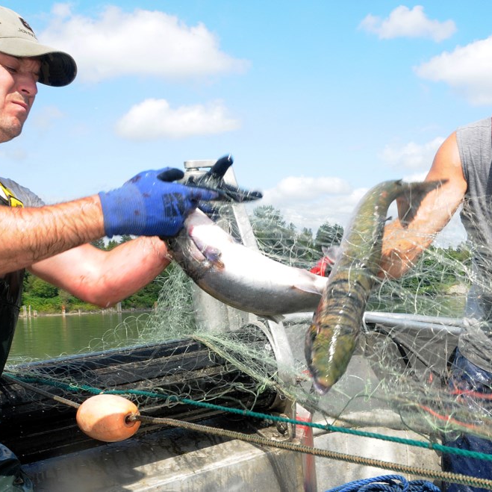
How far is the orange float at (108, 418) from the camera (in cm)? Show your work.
Edges: (76, 421), (141, 421)
Actual size ≈ 29.1 cm
Size in pixels = 141 − 76 = 65 px
Focal length ≈ 600 px
Depth = focal length × actual size / size in pixels = 600 × 29.1 / 65 = 268.6 cm
